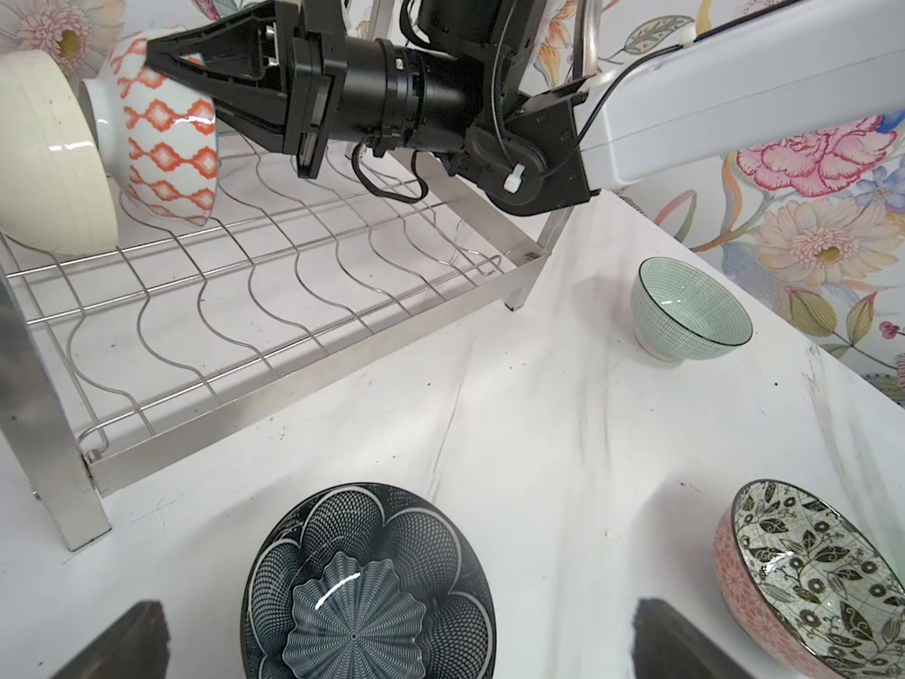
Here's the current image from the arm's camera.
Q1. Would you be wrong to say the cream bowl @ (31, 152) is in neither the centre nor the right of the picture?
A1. no

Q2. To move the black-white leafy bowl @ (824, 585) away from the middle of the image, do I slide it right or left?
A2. right

